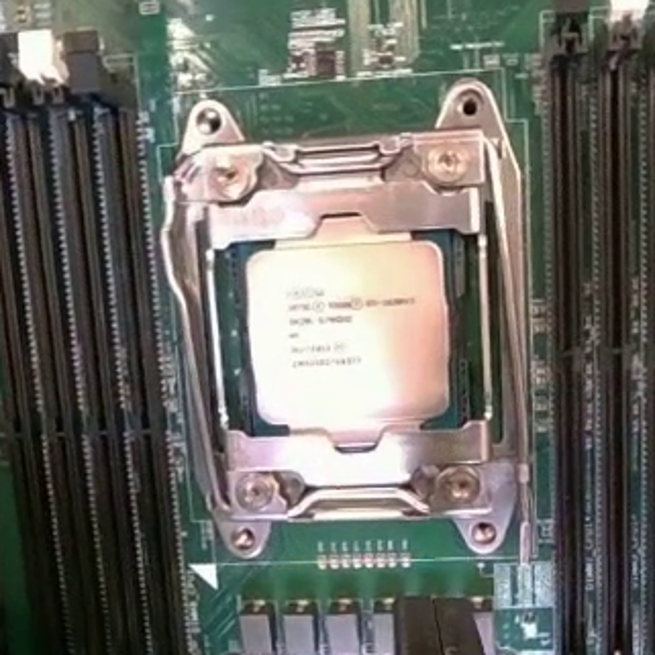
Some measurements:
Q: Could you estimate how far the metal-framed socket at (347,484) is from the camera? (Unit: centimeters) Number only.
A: 18.0
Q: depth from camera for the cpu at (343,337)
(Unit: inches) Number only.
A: 6.8
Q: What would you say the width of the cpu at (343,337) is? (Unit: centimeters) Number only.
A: 4.3
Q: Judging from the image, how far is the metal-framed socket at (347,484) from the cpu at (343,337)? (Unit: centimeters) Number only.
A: 3.3
